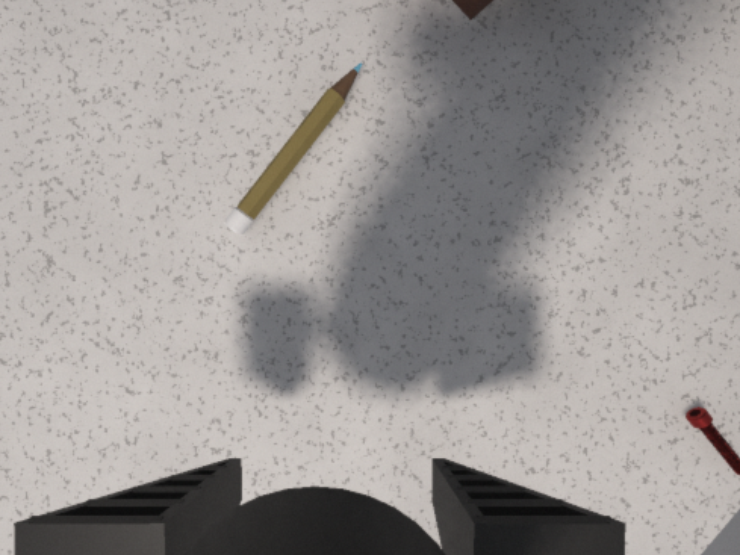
In this image, the depth of the bolt located at (716, 439) is roughly 21.0 centimeters.
The vector from the pencil located at (291, 153) to the bolt located at (716, 439) has a length of 23.6 centimeters.
The estimated distance from the point at (406, 324) to the point at (59, 192) is 18.1 centimeters.
From the viewpoint of this photo, the point at (383, 65) is 21.7 centimeters away.
Measured from the camera, the point at (533, 164) is 21.7 centimeters away.
